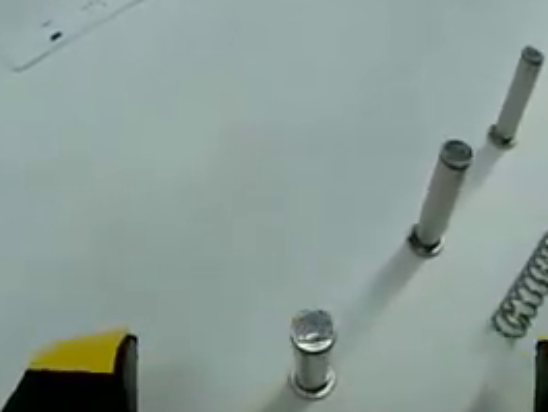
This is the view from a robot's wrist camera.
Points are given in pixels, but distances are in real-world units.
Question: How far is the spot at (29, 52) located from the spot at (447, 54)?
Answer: 323 mm

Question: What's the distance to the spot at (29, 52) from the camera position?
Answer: 302 mm

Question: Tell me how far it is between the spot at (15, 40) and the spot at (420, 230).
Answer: 362 mm

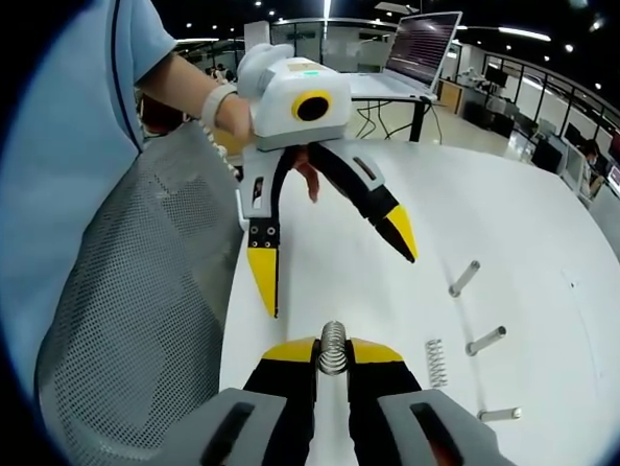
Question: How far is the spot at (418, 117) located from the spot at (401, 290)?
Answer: 610 mm

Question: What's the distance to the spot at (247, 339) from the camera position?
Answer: 206 mm

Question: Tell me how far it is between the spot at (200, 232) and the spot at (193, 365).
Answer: 165 mm

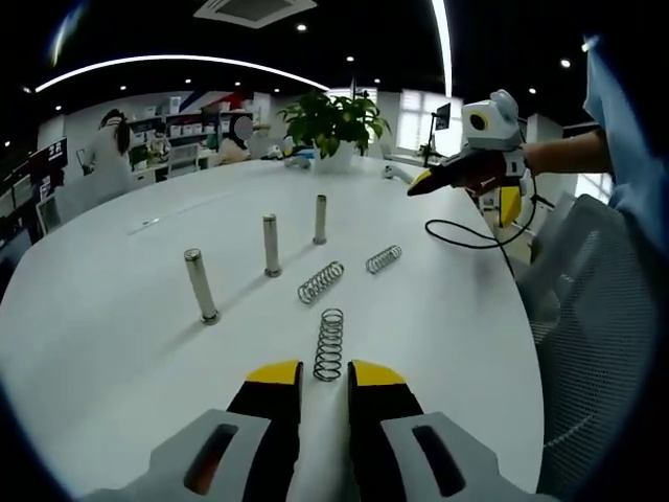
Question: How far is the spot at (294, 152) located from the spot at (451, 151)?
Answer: 4635 mm

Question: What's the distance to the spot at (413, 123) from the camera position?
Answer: 4394 mm

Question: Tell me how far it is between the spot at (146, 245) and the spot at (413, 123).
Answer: 5824 mm

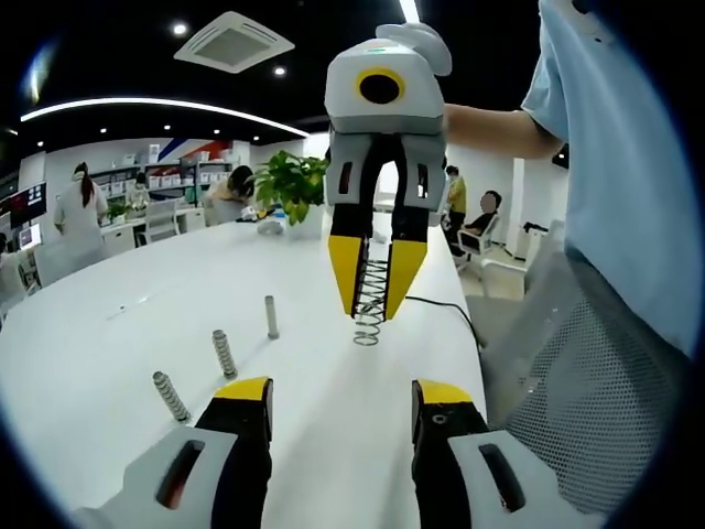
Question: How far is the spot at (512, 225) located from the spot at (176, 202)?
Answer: 5749 mm

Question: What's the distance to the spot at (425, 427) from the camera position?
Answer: 65 mm

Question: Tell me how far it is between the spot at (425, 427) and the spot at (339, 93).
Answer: 173 mm

